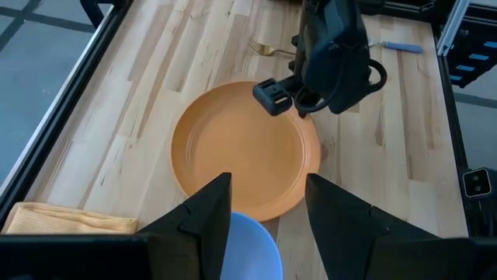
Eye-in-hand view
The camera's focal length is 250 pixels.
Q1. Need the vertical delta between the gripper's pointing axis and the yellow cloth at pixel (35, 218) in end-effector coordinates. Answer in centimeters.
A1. down: 17.5cm

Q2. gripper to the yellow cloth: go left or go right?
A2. left

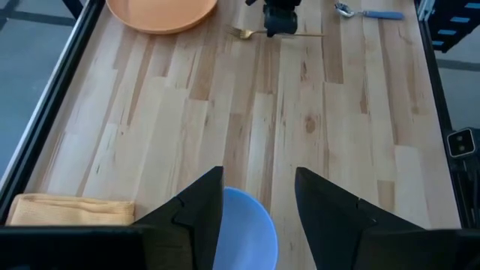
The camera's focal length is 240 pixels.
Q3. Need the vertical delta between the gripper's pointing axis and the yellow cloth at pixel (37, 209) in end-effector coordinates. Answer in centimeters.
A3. down: 17.4cm

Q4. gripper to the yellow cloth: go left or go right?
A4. left

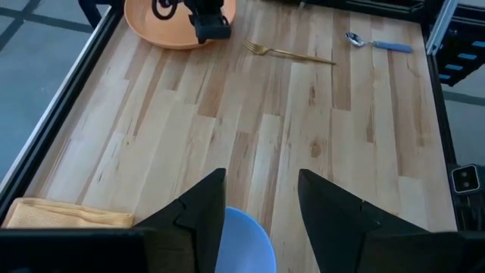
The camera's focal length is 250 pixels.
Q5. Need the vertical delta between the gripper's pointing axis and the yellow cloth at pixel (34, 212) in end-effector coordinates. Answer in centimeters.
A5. down: 17.5cm

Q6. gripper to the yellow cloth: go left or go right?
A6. left

